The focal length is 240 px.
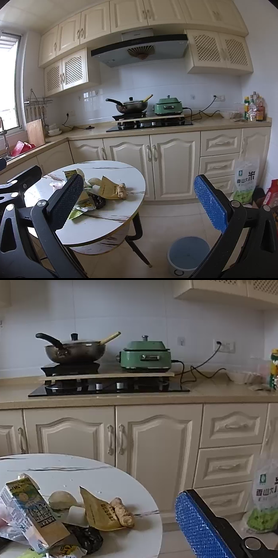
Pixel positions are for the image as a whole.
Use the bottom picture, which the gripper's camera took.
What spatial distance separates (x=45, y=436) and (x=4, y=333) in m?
0.822

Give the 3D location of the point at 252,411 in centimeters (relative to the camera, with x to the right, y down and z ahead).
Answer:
(56.8, -3.5, 112.8)

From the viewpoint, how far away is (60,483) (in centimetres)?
51.8

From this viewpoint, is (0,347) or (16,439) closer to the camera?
(16,439)

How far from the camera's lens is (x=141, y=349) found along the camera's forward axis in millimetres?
1070

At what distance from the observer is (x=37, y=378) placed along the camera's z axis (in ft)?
4.598

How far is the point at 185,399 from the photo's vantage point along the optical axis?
105.0 cm

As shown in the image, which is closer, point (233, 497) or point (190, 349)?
point (233, 497)

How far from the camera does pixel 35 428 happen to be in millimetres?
984

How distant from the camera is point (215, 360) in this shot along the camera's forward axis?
1.587 meters

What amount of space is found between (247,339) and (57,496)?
167.5cm

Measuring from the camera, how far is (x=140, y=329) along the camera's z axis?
1.461 m

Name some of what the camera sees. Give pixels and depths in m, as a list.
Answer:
- yellow bag [104, 513]: 0.404 m
- milk carton [32, 514]: 0.306 m
- counter [208, 392]: 1.134 m

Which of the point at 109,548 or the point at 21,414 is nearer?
the point at 109,548

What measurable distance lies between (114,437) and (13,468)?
1.754 ft

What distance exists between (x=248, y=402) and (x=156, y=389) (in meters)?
0.458

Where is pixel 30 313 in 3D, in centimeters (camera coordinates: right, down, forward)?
(-63.7, -66.5, 131.6)

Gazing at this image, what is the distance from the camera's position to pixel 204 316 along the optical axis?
4.935 feet
